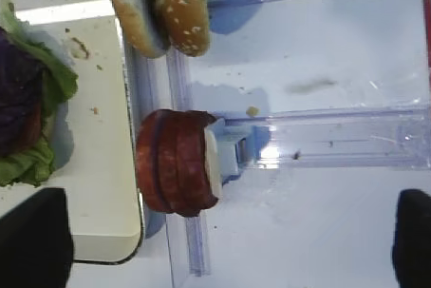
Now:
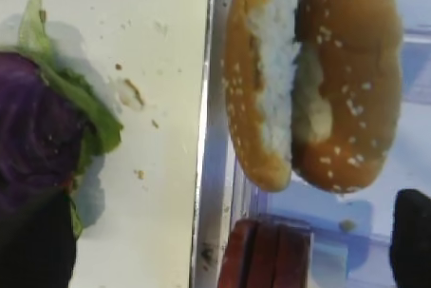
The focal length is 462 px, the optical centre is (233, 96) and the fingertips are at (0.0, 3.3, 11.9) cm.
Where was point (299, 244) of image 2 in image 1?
[198, 114]
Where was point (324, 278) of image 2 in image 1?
[234, 146]
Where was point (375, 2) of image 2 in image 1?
out of view
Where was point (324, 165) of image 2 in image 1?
[171, 15]
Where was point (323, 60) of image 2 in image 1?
out of view
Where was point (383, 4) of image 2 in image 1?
out of view
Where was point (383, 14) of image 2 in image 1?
out of view
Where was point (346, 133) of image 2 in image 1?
out of view
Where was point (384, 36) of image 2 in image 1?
out of view
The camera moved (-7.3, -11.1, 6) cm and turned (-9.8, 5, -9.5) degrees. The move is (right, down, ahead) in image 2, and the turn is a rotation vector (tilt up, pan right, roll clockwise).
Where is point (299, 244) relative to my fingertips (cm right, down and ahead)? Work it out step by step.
Same point in image 1: (198, 114)
Lens distortion: small
Corrected for the turn = (198, 114) rotated by (9.8, -5, 9.5) degrees = (161, 25)
Parallax in y = 25 − 244 = -219 px
Pixels from centre = 25 − 96 = -71 px
Depth = (focal length × move down − pixels from centre × move ahead) ÷ parallax = (462 × (-11.1) − (-71) × 6) ÷ (-219) = (-5128.2 − (-426)) ÷ (-219) = -4702.2 ÷ (-219) = 21.5 cm
Right of the camera = (x − centre x) × depth ÷ focal length = (299 − 233) × 21.5 ÷ 462 = 3.1 cm
Down from the camera = (y − centre y) × depth ÷ focal length = (244 − 96) × 21.5 ÷ 462 = 6.9 cm
From the fingertips = (right, down, depth) − fingertips = (3.1, 6.9, 21.5) − (0.0, 3.3, 11.9) = (3.1, 3.6, 9.6) cm
Between the fingers? no
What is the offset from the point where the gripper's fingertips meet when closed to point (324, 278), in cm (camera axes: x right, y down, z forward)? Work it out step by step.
Same point in image 1: (234, 146)
Lens distortion: small
Corrected for the turn = (234, 146) rotated by (9.8, -5, 9.5) degrees = (192, 63)
Parallax in y = 63 − 278 = -215 px
Pixels from centre = 63 − 96 = -33 px
Depth = (focal length × move down − pixels from centre × move ahead) ÷ parallax = (462 × (-11.1) − (-33) × 6) ÷ (-215) = (-5128.2 − (-198)) ÷ (-215) = -4930.2 ÷ (-215) = 22.9 cm
Right of the camera = (x − centre x) × depth ÷ focal length = (324 − 233) × 22.9 ÷ 462 = 4.5 cm
Down from the camera = (y − centre y) × depth ÷ focal length = (278 − 96) × 22.9 ÷ 462 = 9.0 cm
From the fingertips = (right, down, depth) − fingertips = (4.5, 9.0, 22.9) − (0.0, 3.3, 11.9) = (4.5, 5.7, 11.0) cm
Between the fingers? no
